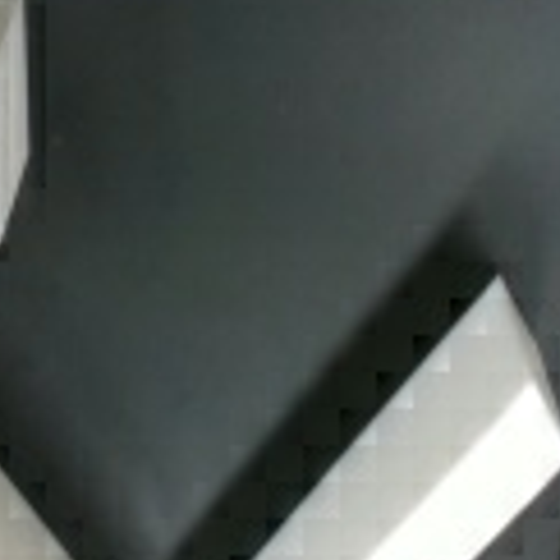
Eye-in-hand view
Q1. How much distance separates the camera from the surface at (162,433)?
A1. Around 24.1 cm.

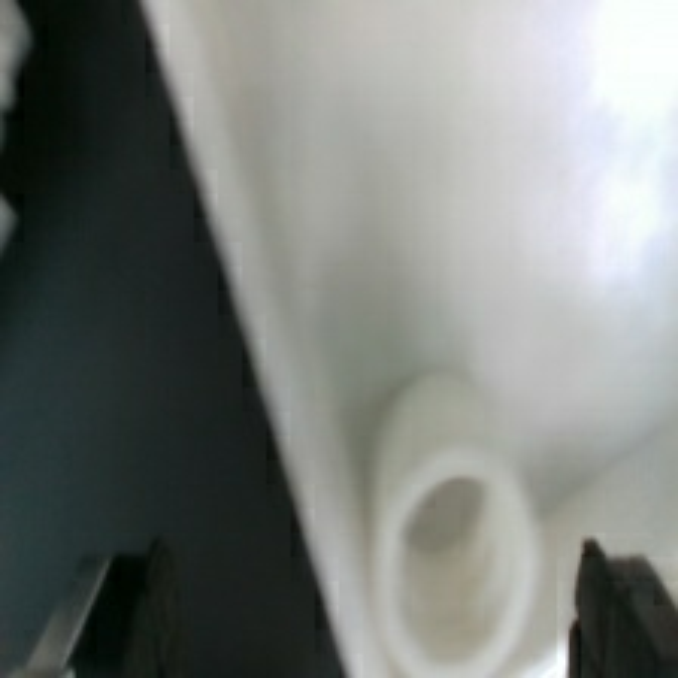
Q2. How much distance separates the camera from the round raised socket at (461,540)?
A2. Around 12.7 cm.

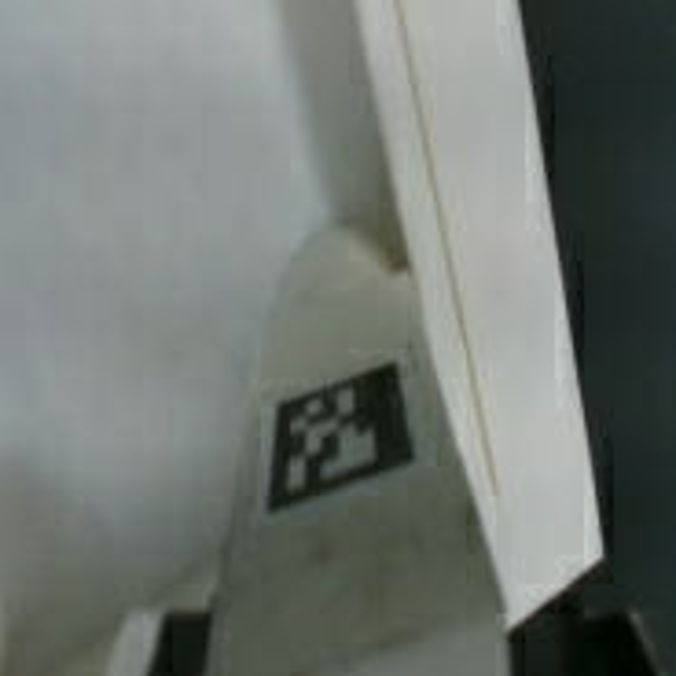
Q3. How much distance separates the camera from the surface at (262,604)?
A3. Around 6.5 cm.

